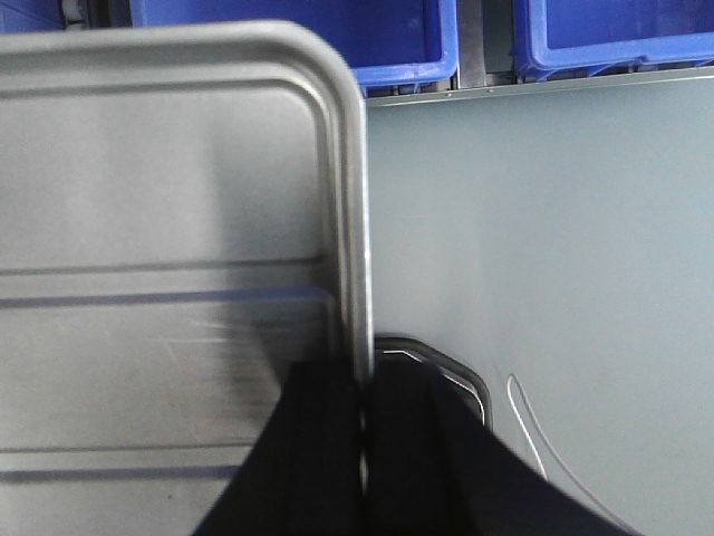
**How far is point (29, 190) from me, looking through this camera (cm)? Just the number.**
12.2

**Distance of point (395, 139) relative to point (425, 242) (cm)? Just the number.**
18.4

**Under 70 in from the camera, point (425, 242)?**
yes

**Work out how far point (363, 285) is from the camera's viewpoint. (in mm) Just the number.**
117

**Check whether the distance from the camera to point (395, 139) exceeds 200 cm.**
no

